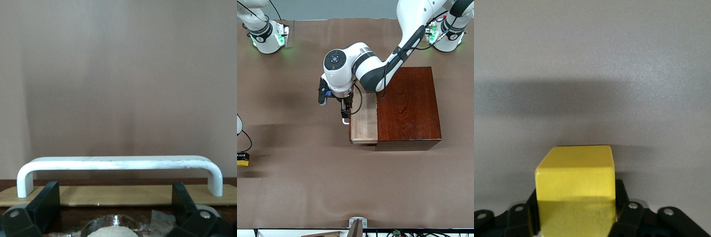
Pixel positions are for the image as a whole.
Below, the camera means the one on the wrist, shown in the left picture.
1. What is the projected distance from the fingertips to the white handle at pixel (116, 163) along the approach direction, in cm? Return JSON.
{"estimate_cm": 0.6}
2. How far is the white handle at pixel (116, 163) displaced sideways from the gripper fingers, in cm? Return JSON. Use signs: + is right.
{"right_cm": 0.1}
